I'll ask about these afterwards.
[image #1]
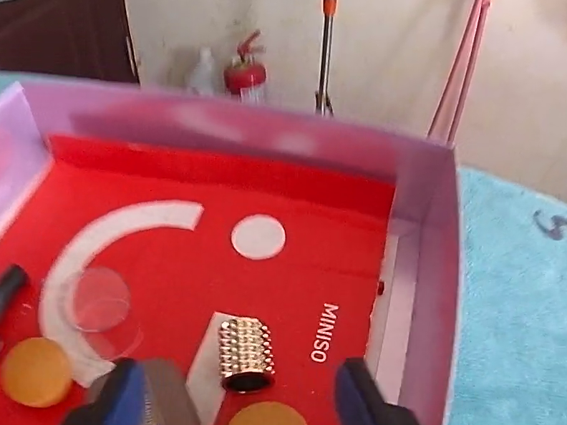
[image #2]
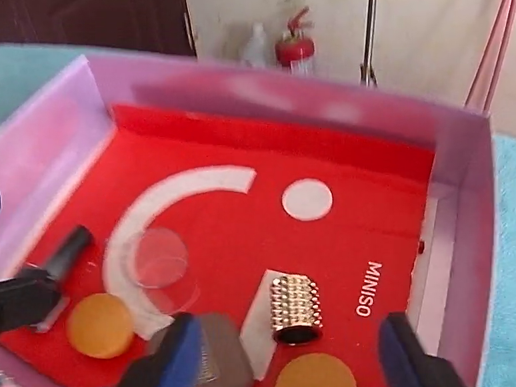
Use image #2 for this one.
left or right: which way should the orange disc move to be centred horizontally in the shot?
right
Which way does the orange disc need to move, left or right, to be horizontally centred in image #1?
right
